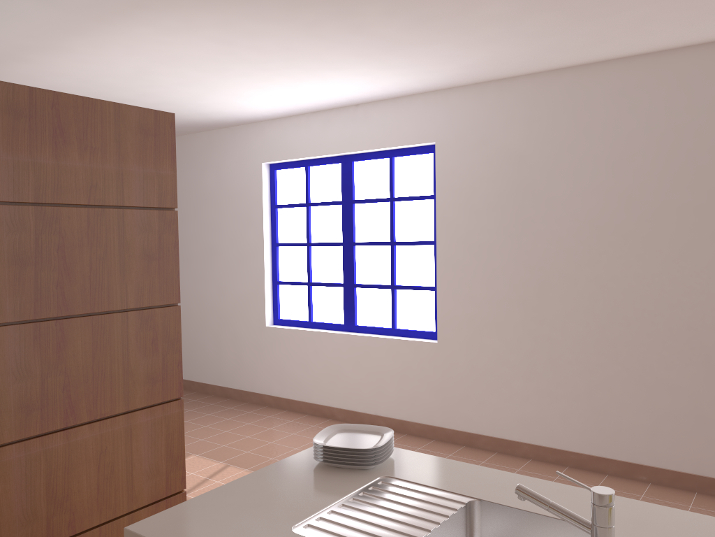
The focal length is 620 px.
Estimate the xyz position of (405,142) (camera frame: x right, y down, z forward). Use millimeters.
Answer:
(351, -919, 4540)

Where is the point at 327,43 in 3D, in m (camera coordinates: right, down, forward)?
(-0.16, -1.19, 3.28)

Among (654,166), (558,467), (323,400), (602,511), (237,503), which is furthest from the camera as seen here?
(323,400)

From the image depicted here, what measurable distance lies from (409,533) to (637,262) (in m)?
2.79

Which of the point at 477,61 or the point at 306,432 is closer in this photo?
the point at 477,61

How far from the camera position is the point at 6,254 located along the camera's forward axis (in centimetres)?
205

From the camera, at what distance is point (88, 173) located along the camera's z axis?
89.7 inches

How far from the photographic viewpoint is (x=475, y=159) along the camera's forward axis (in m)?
4.22

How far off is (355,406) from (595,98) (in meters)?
2.83

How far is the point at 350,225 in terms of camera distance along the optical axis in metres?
4.99

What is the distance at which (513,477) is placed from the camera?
1706 millimetres

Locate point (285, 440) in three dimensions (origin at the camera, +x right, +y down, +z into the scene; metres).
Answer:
(-0.52, 1.26, 4.53)

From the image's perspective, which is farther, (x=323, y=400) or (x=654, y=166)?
(x=323, y=400)

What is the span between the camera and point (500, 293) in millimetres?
4157

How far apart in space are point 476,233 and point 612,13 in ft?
5.52

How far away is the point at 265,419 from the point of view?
507 centimetres

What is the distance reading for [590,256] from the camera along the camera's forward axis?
3.80 meters

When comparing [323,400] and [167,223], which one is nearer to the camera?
[167,223]

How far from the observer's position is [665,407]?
3593mm

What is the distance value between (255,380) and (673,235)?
11.8 feet

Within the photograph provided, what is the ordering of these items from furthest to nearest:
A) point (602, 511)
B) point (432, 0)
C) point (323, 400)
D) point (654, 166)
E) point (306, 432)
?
point (323, 400) > point (306, 432) > point (654, 166) > point (432, 0) > point (602, 511)

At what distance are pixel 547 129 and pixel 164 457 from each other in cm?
293

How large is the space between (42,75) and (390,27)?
7.33 ft
